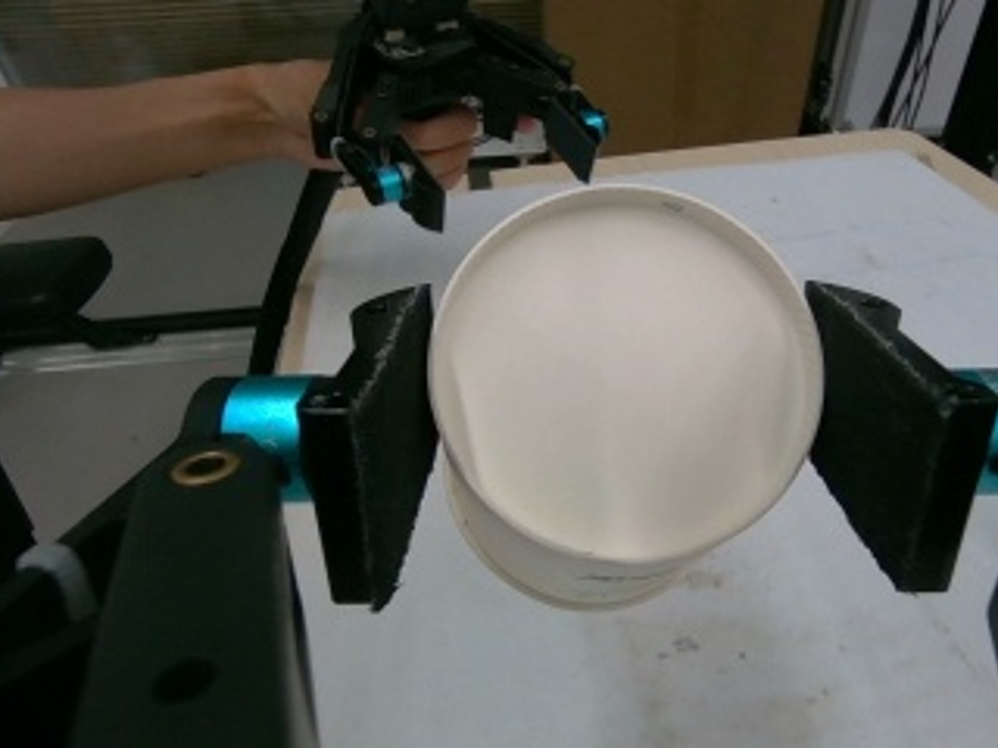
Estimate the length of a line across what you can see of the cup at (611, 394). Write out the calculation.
Physical span ≈ 5.5 cm
Edge pixels: (440, 428), (823, 354)
Span in pixels = √((823 − 440)² + (428 − 354)²) = 390 px
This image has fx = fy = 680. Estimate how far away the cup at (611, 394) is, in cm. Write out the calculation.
Depth = focal length × physical span ÷ span in pixels = 680 × 5.5 ÷ 390 = 9.6 cm
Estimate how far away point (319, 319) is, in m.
0.430
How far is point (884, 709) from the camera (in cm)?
23.4
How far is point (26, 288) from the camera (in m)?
0.388
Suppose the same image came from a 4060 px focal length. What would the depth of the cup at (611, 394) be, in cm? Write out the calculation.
Depth = focal length × physical span ÷ span in pixels = 4060 × 5.5 ÷ 390 = 57.3 cm
